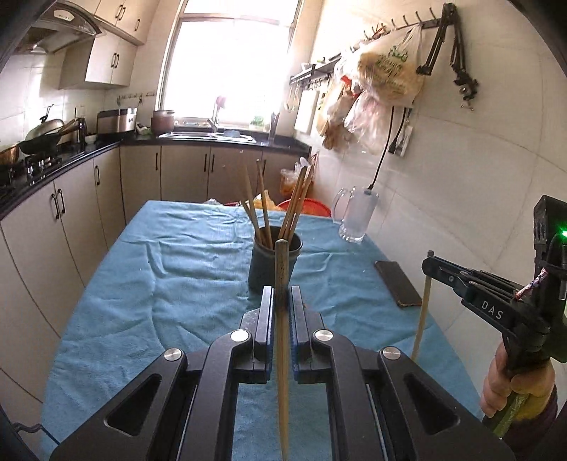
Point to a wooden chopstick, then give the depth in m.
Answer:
[282,340], 0.117 m

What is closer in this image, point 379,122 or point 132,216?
point 379,122

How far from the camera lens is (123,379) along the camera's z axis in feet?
0.57

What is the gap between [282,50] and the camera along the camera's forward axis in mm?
1530

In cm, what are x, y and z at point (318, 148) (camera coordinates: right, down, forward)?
(24.2, -59.0, 137.7)

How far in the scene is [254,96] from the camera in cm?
174.6

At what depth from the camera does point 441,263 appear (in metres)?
0.17

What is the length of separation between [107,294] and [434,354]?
603mm

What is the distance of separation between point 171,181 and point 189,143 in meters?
0.31

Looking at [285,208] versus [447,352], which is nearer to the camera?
[447,352]

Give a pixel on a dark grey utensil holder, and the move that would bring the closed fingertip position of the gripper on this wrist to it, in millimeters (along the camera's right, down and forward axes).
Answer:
(263, 266), offset (-29, 12, 213)

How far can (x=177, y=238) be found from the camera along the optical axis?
0.46 meters

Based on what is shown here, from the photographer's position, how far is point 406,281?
0.48m

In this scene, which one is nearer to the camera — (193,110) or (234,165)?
(234,165)

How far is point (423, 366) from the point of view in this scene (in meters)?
0.27

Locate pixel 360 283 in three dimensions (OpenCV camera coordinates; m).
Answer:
(0.175, 0.105, 0.459)

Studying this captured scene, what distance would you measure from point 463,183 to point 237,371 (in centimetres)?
64.3

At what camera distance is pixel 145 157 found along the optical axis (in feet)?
4.16

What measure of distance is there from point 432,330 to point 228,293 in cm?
43.0
